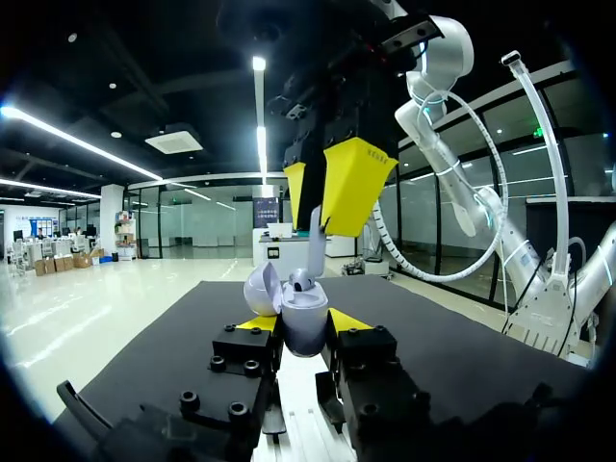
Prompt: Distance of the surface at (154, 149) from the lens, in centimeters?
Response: It's roughly 309.3 cm from the lens.

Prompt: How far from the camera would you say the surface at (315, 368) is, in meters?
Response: It's 0.232 m away.

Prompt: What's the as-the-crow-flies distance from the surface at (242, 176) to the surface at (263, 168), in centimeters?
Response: I'd say 63.0 cm.

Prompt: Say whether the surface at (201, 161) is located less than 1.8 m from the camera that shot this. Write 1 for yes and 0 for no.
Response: 0

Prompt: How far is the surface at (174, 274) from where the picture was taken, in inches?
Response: Its depth is about 122.2 in.

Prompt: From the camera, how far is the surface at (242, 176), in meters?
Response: Around 4.974 m.

